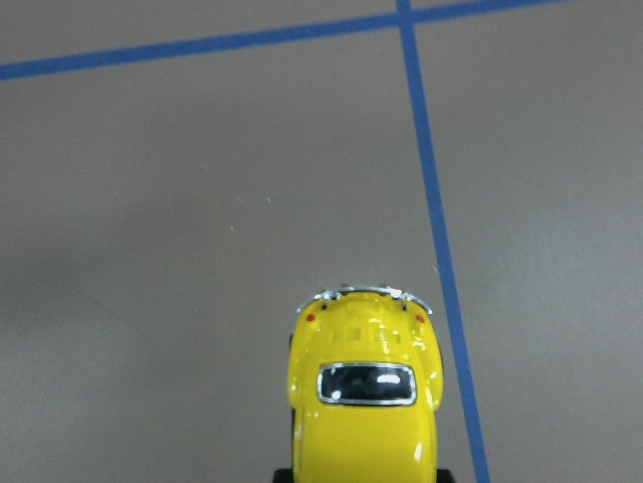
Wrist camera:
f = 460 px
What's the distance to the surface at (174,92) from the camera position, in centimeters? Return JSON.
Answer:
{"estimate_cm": 30.9}
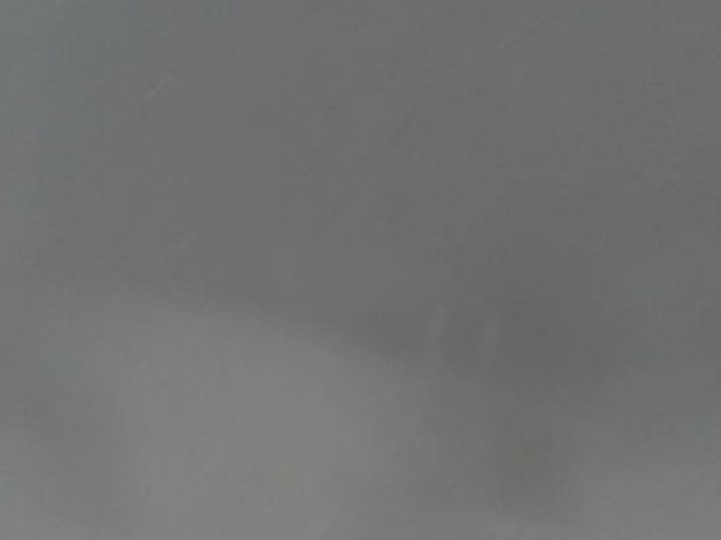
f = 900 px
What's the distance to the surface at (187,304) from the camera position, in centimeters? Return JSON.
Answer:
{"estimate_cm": 19.9}
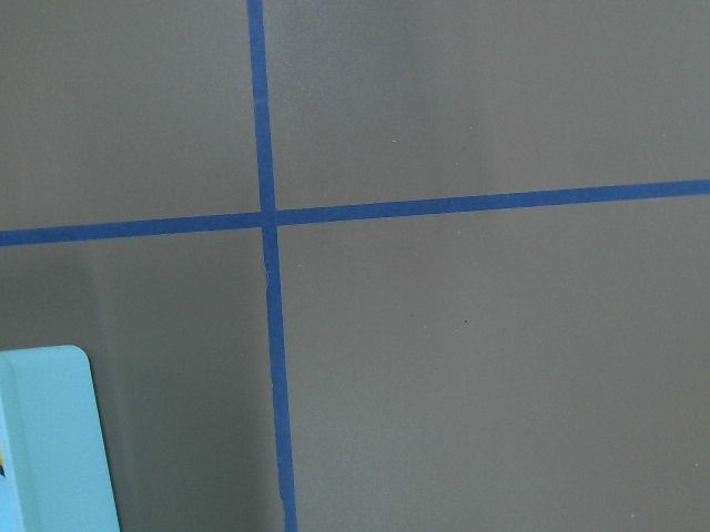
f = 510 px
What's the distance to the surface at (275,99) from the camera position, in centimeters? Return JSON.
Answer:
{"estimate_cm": 34.4}
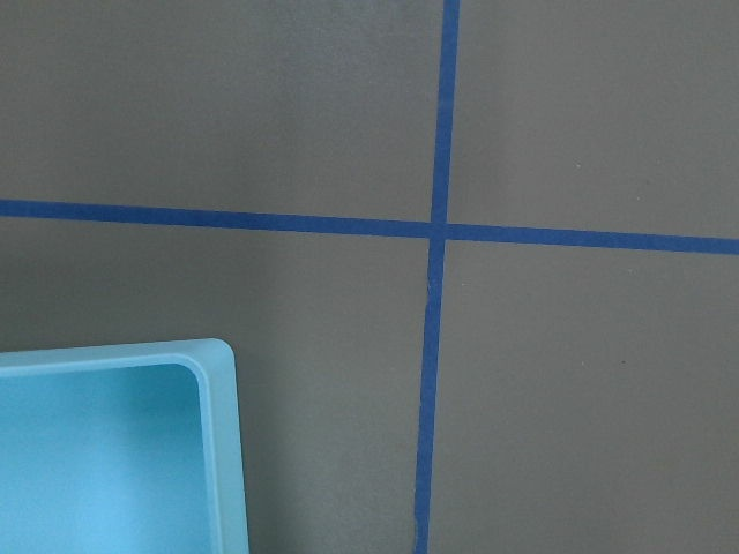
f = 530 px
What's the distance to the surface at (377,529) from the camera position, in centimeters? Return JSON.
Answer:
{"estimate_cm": 34.2}
